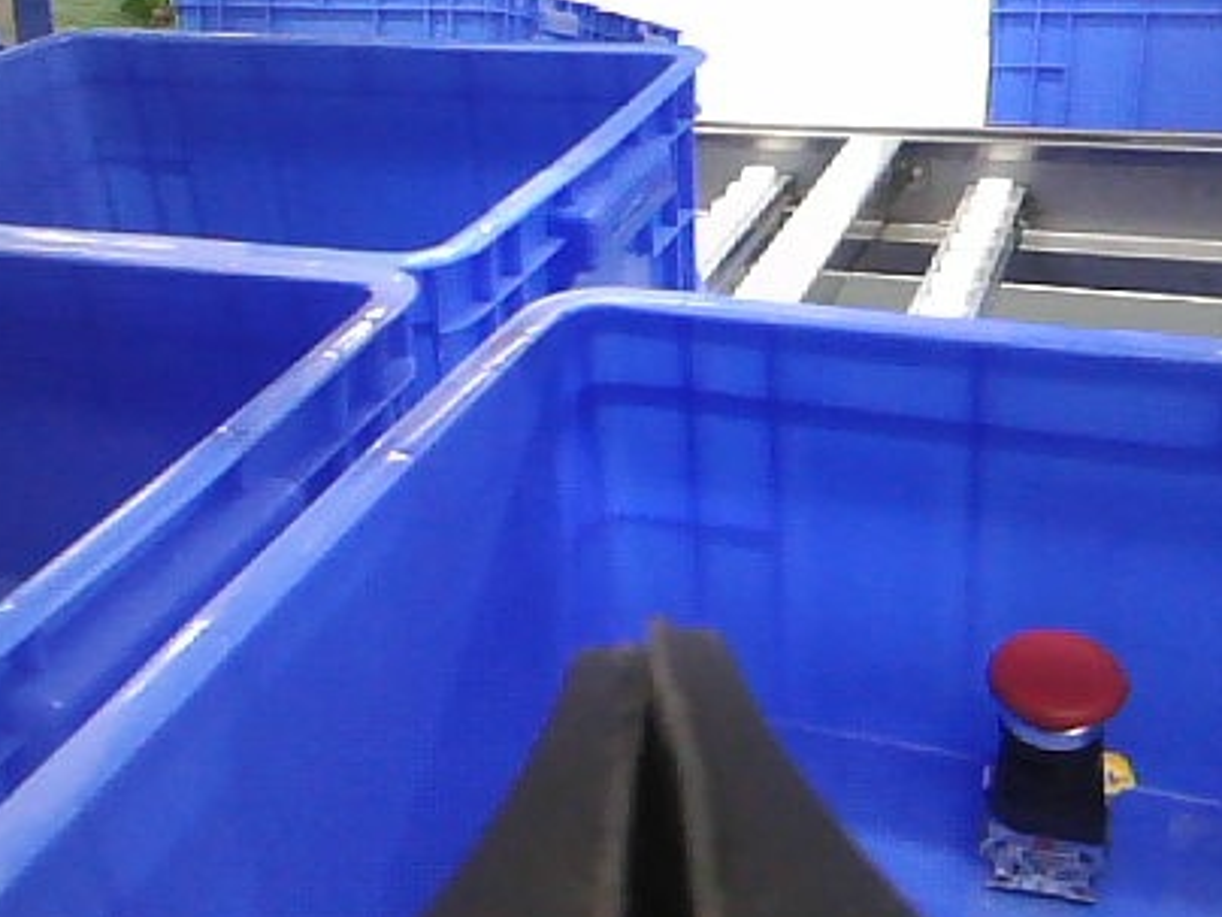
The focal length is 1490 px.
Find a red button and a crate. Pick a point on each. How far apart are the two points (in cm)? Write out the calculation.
Red button: at (1057, 679), depth ~ 42.8 cm
Crate: at (854, 491), depth ~ 48.0 cm
Difference in the image plane ~ 6.9 cm
Depth difference = 48.0 - 42.8 = 5.2 cm
Straight-line distance = sqrt(difference in the image plane**2 + depth difference**2) = sqrt(6.9**2 + 5.2**2) = 8.6 cm
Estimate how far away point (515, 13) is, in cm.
151.7
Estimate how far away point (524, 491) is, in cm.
46.7
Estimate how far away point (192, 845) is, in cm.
31.9
